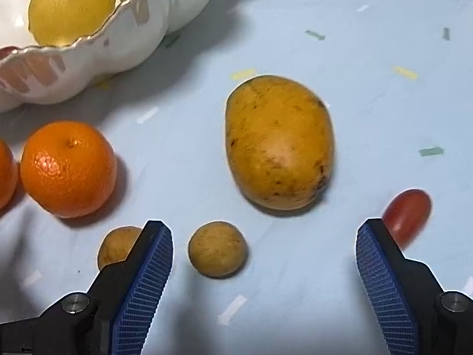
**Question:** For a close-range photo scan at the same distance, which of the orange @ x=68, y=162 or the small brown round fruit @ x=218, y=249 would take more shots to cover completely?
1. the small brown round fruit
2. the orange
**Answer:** 2

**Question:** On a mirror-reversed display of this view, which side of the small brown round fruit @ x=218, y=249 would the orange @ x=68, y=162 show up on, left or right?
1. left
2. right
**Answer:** 2

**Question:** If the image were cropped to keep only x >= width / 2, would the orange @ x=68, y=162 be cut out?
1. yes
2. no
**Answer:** 1

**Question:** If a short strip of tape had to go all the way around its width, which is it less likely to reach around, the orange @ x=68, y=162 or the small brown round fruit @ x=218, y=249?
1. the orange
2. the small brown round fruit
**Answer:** 1

